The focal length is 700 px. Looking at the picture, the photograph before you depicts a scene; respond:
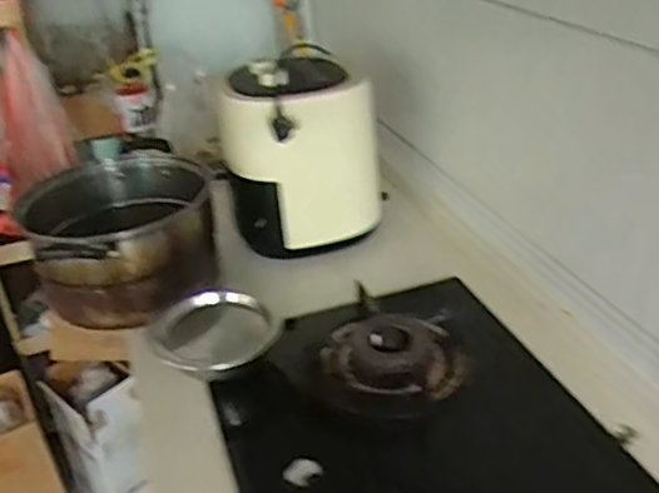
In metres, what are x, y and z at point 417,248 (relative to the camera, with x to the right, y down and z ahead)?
(0.140, 0.003, 1.112)

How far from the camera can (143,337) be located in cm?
90.8

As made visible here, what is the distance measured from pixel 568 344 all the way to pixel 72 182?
0.753 meters

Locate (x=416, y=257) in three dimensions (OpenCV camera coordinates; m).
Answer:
(0.138, 0.017, 1.108)

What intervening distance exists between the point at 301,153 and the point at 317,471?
0.468m

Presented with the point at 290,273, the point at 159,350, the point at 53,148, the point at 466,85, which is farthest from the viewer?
the point at 53,148

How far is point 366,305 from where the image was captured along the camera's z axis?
0.935 metres

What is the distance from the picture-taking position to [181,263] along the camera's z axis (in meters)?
1.004

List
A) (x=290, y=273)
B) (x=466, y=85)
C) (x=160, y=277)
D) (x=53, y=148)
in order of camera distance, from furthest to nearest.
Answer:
(x=53, y=148)
(x=466, y=85)
(x=290, y=273)
(x=160, y=277)

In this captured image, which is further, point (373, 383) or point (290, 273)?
point (290, 273)

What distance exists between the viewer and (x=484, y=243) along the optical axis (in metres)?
1.087

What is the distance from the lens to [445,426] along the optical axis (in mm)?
811

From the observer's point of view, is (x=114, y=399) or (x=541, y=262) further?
(x=114, y=399)

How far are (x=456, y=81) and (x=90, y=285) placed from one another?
73.5 cm

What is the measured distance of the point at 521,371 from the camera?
2.741 ft

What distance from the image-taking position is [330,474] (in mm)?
822

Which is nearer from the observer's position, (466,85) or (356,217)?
(356,217)

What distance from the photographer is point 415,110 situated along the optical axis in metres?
1.361

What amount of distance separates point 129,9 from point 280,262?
2.268ft

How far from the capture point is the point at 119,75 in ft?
4.624

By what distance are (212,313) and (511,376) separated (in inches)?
15.76

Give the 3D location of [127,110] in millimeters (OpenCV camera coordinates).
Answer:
(-389, -262, 1350)

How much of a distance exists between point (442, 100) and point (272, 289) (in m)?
0.501
